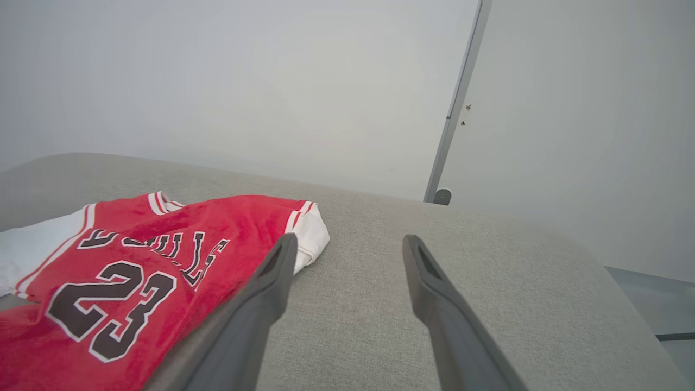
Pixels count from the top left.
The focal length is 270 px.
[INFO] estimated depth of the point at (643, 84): 53 cm
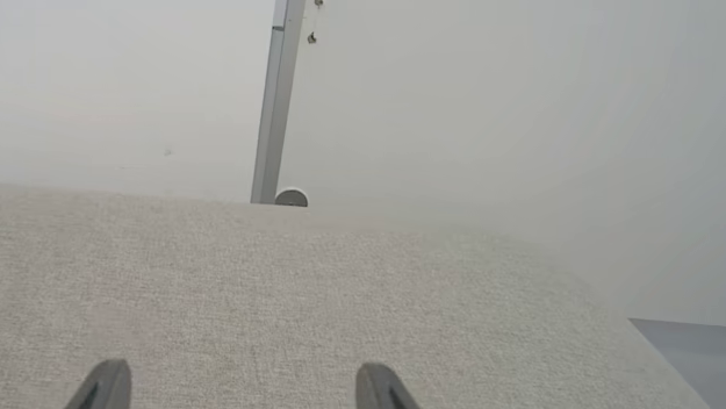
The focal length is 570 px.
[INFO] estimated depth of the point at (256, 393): 25 cm
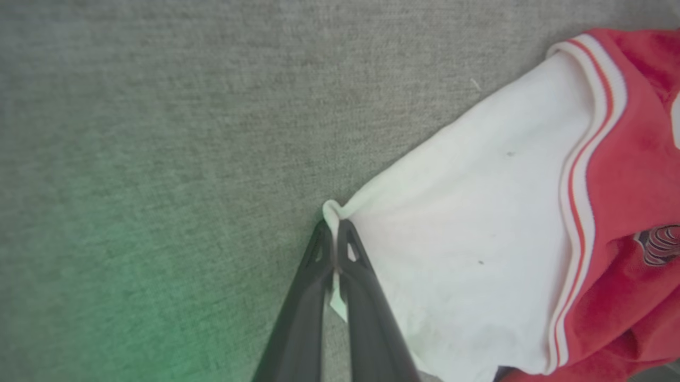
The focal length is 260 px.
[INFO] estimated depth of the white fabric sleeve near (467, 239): 12 cm
